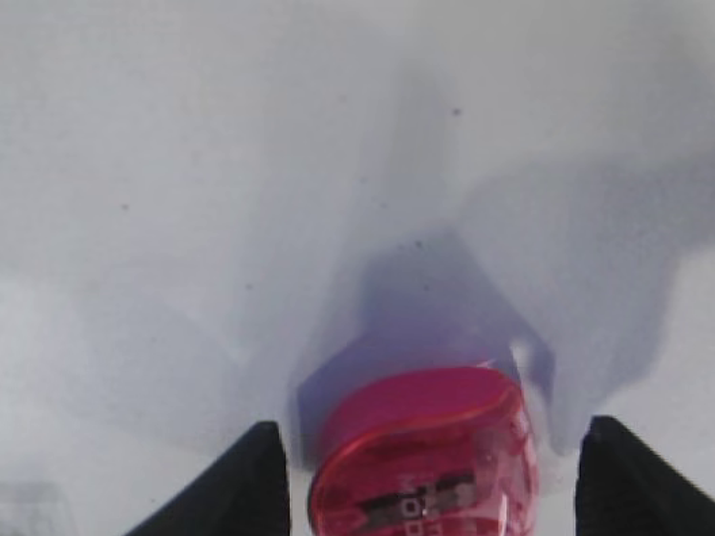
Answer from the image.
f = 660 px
1. Work out how the tool tip must move in its own frame to touch the pink sharpener at 421,493.
left by 0.002 m, down by 0.005 m, back by 0.009 m
